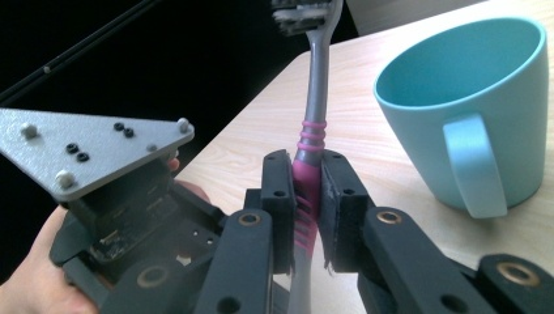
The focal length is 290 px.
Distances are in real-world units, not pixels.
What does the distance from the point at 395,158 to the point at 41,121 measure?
26.7 centimetres

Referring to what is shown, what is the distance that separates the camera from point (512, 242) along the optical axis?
0.559ft

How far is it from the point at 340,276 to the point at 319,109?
167 mm

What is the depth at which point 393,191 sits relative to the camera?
248 millimetres

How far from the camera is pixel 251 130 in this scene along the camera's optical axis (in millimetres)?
540

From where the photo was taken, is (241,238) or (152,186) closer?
(241,238)

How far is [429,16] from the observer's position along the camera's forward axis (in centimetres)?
143.6

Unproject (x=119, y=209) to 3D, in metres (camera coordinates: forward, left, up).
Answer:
(0.136, 0.076, -0.026)

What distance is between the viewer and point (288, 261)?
82mm

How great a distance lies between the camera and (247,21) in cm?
148.4

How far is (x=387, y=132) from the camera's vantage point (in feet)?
1.024

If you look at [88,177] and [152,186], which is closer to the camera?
[88,177]

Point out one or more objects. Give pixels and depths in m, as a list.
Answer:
- toothbrush (318,84): 0.093 m
- mug (471,98): 0.134 m

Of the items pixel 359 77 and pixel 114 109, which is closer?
pixel 359 77

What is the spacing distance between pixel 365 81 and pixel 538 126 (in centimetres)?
29.2

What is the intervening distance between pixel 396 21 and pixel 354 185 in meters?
1.772

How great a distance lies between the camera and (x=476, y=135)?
131 millimetres

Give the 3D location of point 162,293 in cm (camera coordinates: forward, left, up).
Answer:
(5.1, 2.1, -2.5)
